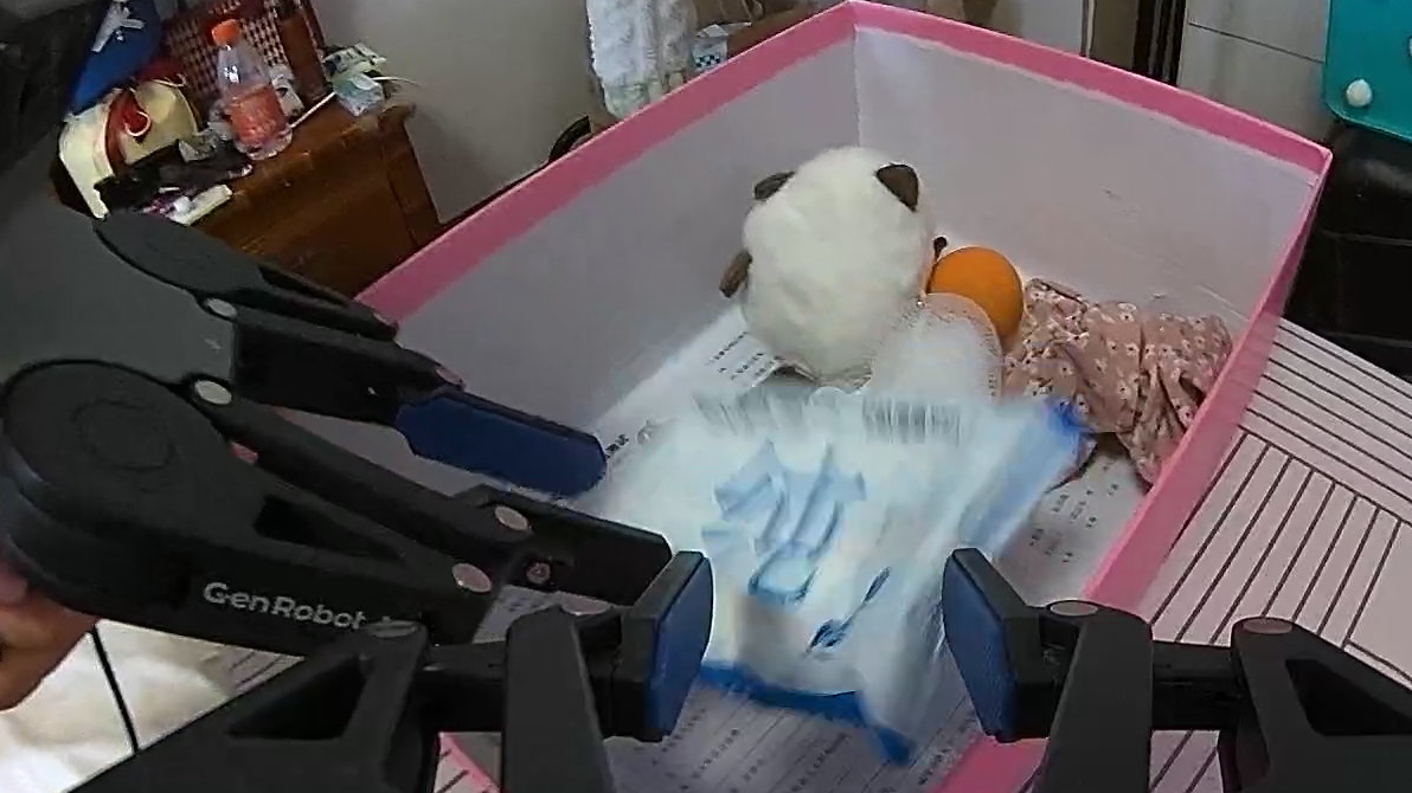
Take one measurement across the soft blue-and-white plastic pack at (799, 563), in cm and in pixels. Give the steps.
Physical size ≈ 6.8 cm
Edges: (745, 690), (873, 393)
Size in the image = √((873 - 745)² + (690 - 393)²) = 323 px
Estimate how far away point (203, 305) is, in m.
0.16
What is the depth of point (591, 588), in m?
0.17
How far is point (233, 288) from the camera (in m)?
0.17
